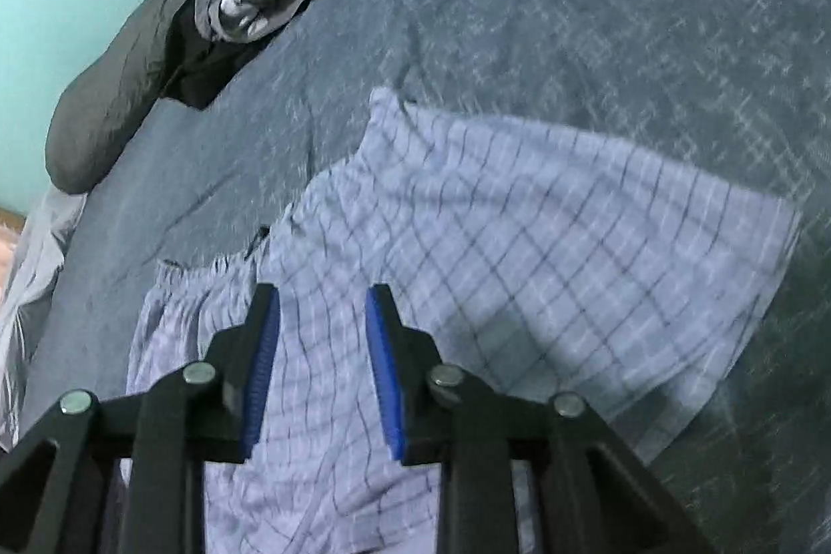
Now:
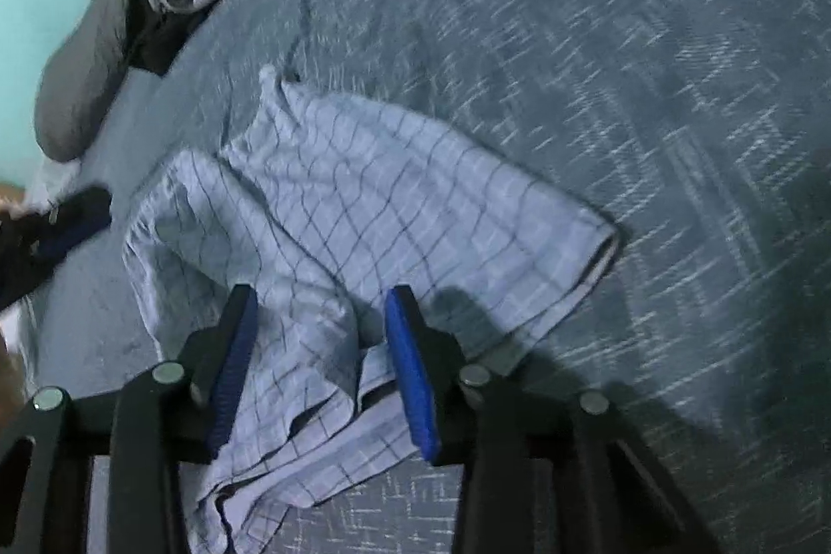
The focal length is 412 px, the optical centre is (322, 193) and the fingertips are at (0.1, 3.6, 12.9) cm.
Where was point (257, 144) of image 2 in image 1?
[378, 166]
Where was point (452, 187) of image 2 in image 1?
[652, 196]
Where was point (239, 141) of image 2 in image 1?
[353, 163]
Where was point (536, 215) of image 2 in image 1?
[740, 212]
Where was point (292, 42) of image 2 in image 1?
[402, 68]
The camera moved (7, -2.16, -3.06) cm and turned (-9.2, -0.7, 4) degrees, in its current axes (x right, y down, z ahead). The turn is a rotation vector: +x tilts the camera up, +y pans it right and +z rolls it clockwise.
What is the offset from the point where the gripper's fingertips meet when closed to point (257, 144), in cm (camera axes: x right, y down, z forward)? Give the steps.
In image 1: (378, 166)
Lens distortion: small
Without the rotation = (378, 166) rotated by (9.2, 0.7, -4) degrees = (380, 94)
Disparity in x = 380 − 257 = 123 px
Pixels from centre = 380 − 322 = 58 px
Depth = (focal length × move right − pixels from centre × move ahead) ÷ disparity = (412 × 7 − 58 × (-3.06)) ÷ 123 = (2884 − (-177.48)) ÷ 123 = 3061.48 ÷ 123 = 24.9 cm
Right of the camera = (x − centre x) × depth ÷ focal length = (257 − 322) × 24.9 ÷ 412 = -3.9 cm
Down from the camera = (y − centre y) × depth ÷ focal length = (144 − 193) × 24.9 ÷ 412 = -3.0 cm
Offset = (right, down, depth) − fingertips = (-3.9, -3.0, 24.9) − (0.1, 3.6, 12.9) = (-4.0, -6.6, 12.0) cm
Between the fingers? no
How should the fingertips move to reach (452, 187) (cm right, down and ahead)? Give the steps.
In image 1: (652, 196)
Lens distortion: too large to triangulate
Depth by eye ≈ 13.8 cm
Right of the camera = (x − centre x) × depth ÷ focal length = (452 − 322) × 13.8 ÷ 412 = 4.4 cm
Down from the camera = (y − centre y) × depth ÷ focal length = (187 − 193) × 13.8 ÷ 412 = -0.2 cm
Offset = (right, down, depth) − fingertips = (4.4, -0.2, 13.8) − (0.1, 3.6, 12.9) = (4.3, -3.8, 0.9) cm
Between the fingers? no
